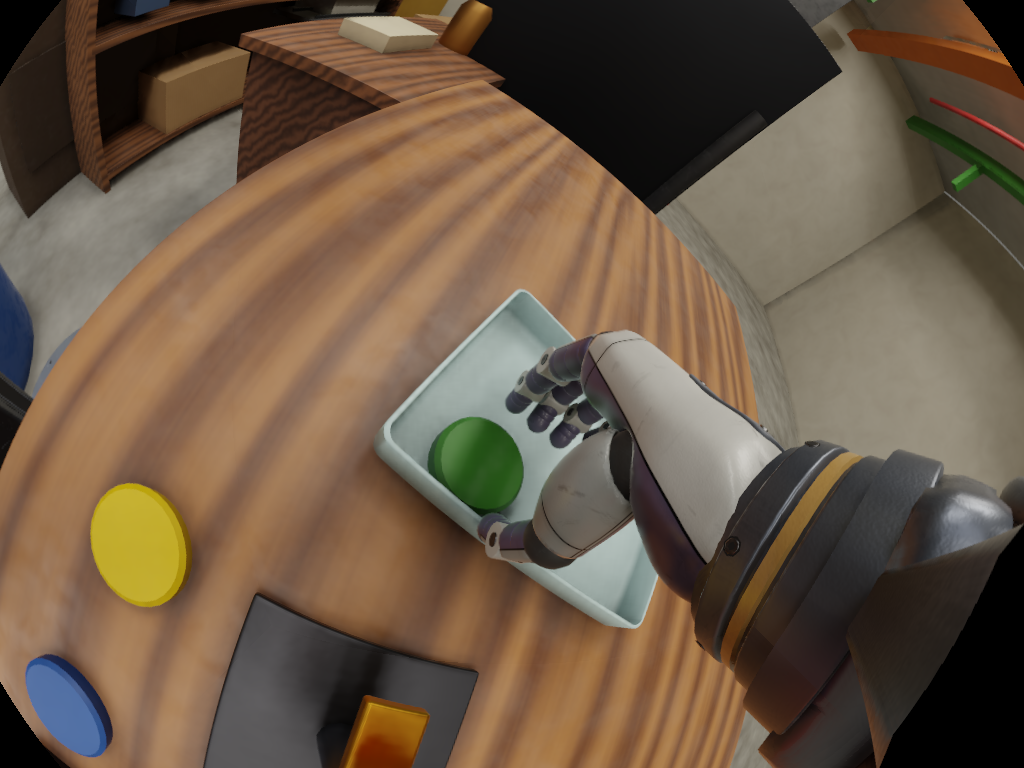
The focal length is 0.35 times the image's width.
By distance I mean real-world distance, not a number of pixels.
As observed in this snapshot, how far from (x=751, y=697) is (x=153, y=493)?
0.222 metres

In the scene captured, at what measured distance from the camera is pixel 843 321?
140.45 inches

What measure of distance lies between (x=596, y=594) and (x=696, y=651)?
18.1cm

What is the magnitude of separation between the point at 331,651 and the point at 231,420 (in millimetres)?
129

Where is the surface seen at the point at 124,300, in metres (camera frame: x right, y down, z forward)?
(-0.237, -0.051, 0.120)

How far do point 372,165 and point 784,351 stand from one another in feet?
19.831

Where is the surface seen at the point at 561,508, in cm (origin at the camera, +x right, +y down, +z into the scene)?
(1.5, 3.7, 10.2)

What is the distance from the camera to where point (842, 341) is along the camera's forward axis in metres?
3.492

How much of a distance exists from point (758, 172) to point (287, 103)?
5414 millimetres

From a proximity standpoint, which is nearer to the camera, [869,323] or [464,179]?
[464,179]

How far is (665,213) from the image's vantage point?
11.539 ft

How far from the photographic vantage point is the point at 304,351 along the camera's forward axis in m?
0.186

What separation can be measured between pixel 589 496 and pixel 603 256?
15.69 inches

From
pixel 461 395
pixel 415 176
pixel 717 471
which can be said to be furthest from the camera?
pixel 415 176

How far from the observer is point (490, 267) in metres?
0.301

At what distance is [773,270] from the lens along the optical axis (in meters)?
4.537

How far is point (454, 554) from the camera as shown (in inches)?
7.49

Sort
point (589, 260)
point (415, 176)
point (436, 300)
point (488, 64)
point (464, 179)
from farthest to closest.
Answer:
1. point (488, 64)
2. point (589, 260)
3. point (464, 179)
4. point (415, 176)
5. point (436, 300)

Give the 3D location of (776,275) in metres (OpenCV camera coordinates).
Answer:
(4.366, -1.791, 4.576)

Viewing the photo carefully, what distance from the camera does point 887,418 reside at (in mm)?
2504

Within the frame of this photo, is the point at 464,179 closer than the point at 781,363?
Yes

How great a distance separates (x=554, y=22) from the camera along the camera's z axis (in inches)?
29.94

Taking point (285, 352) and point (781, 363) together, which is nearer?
point (285, 352)
